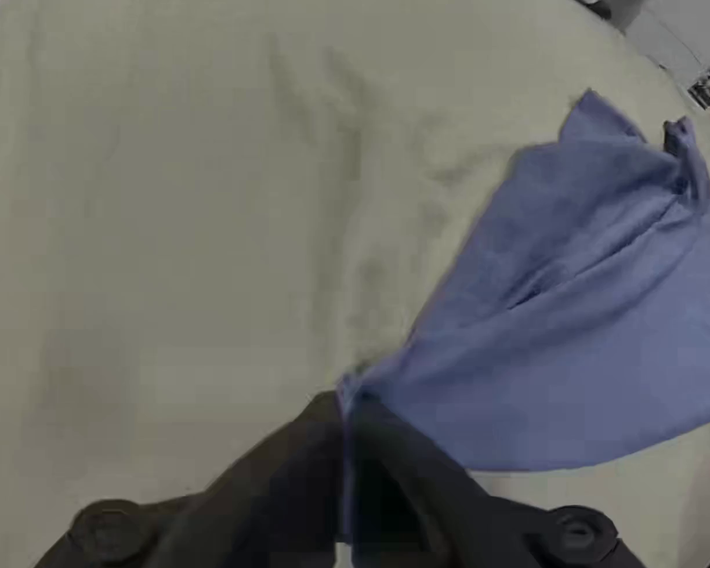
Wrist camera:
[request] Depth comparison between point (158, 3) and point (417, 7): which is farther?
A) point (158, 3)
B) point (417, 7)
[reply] B
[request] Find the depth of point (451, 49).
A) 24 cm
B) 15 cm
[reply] A
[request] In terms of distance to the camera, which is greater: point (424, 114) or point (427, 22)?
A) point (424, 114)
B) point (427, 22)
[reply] B
